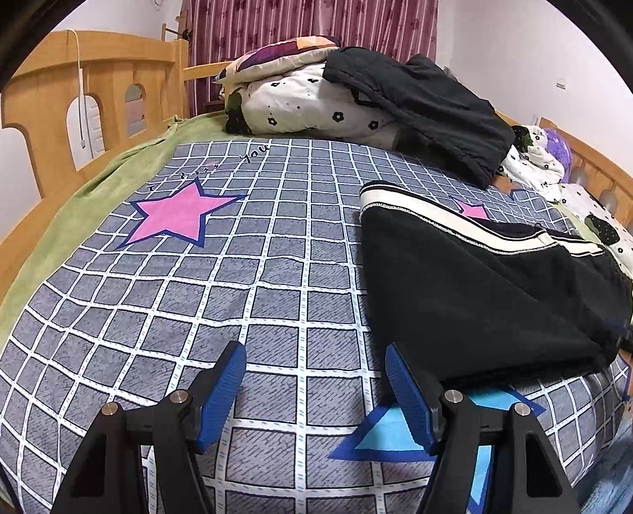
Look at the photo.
Need to know if pixel (x=305, y=491) is further from the camera than the bedspread at pixel (x=195, y=282). Return JSON.
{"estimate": false}
Where along the depth axis is pixel (x=334, y=423), counting from the camera, in inches? Return JSON.
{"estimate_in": 4.9}
What's nearer the camera in this picture, pixel (x=282, y=213) or pixel (x=350, y=130)? Return JSON.
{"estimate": "pixel (x=282, y=213)"}
Find which of pixel (x=438, y=237) and pixel (x=160, y=398) lies farther from the camera. Return JSON.
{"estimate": "pixel (x=438, y=237)"}
What's the camera's distance to pixel (x=422, y=208), in inches? Return JSON.
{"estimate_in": 10.7}
